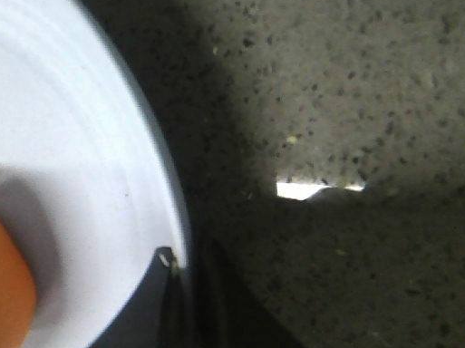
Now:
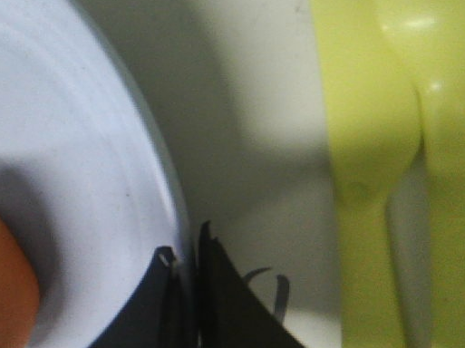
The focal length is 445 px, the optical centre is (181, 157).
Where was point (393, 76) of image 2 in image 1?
out of view
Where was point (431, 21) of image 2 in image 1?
out of view
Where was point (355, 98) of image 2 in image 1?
out of view
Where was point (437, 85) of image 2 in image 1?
out of view
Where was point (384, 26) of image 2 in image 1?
out of view
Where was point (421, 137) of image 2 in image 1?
out of view
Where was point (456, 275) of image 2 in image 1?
out of view
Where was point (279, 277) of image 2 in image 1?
out of view
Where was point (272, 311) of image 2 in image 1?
out of view
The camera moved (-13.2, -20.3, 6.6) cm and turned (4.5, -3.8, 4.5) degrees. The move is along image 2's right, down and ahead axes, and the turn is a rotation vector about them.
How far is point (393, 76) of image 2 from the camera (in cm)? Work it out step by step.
Same point in image 1: out of view, so can't triangulate
Depth by eye: about 11.1 cm
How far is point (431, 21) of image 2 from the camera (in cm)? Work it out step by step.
Same point in image 1: out of view, so can't triangulate
Depth by eye: about 10.4 cm
